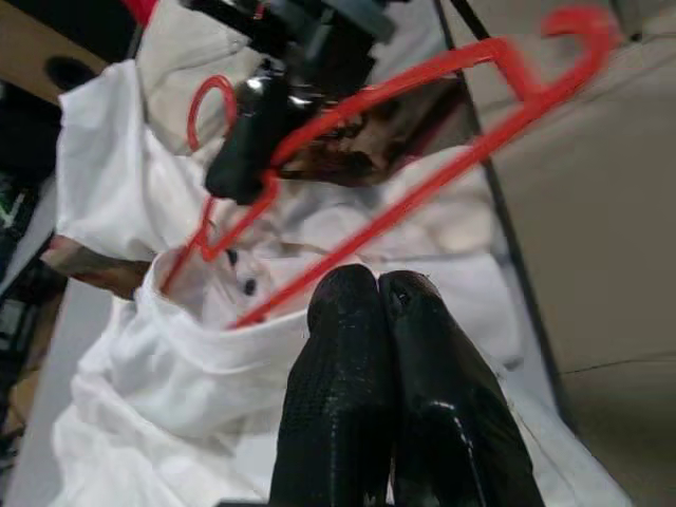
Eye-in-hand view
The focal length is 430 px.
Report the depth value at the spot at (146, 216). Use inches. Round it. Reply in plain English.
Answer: From the lens, the spot at (146, 216) is about 12 in away.
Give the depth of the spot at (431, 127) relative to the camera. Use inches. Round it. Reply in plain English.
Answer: The z-distance from the camera to the spot at (431, 127) is 9 in.
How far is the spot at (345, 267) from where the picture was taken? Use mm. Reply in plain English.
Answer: Seen from the camera, the spot at (345, 267) lies at a depth of 90 mm.
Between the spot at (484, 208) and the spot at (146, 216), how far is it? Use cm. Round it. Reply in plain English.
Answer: The distance from the spot at (146, 216) to the spot at (484, 208) is 23 cm.
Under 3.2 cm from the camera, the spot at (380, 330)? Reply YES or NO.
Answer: NO
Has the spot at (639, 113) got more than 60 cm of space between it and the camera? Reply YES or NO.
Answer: YES
